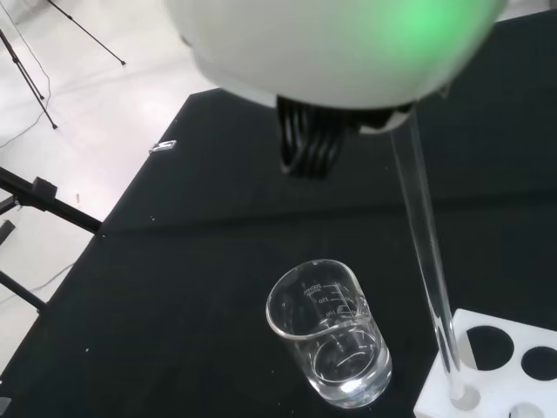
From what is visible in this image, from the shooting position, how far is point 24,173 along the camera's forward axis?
2.838 m

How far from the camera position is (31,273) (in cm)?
213.0

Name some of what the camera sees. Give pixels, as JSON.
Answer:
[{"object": "small clear glass beaker", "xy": [332, 335]}, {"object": "clear glass rod", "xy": [426, 252]}]

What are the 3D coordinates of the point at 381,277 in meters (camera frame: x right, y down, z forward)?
(0.090, 0.061, 0.477)

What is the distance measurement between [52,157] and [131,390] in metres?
2.628

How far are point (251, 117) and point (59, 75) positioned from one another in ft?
11.402

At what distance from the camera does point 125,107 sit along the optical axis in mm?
2962

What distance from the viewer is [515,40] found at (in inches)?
26.20

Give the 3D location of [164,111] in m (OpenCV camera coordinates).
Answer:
(-0.603, -0.510, 2.748)

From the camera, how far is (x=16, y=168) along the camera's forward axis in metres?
2.932

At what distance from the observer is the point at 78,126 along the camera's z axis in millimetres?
3020

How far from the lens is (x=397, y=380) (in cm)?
40.2

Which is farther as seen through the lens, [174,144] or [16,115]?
[16,115]

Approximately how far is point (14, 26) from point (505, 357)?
5.134 metres

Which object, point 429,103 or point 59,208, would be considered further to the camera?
point 59,208

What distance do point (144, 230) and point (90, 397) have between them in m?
0.230

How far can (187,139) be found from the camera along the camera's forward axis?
0.817 m

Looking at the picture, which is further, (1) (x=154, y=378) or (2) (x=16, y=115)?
(2) (x=16, y=115)
